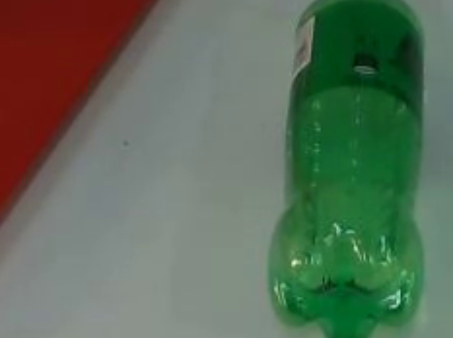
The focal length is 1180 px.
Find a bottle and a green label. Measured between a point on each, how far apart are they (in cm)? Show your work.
Bottle: at (348, 249), depth ≈ 45.0 cm
Green label: at (356, 43), depth ≈ 51.5 cm
Difference in the image plane ≈ 9.2 cm
Depth difference = 51.5 - 45.0 = 6.5 cm
Straight-line distance = sqrt(difference in the image plane^2 + depth difference^2) = sqrt(9.2^2 + 6.5^2) = 11.3 cm
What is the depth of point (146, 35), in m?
0.616
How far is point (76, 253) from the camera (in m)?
0.519
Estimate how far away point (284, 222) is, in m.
0.476
